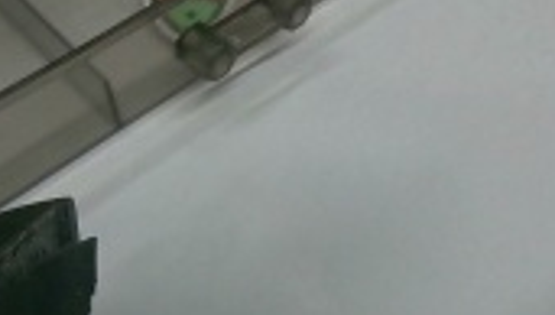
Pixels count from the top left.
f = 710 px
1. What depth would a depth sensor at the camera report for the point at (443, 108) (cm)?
18.2
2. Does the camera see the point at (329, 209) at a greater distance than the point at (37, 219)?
Yes.
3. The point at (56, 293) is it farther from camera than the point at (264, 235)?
No.
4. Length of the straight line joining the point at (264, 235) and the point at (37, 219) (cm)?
8.1
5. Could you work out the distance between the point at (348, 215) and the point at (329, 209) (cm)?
0.5
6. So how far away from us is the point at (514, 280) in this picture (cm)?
15.4
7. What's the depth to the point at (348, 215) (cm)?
16.4
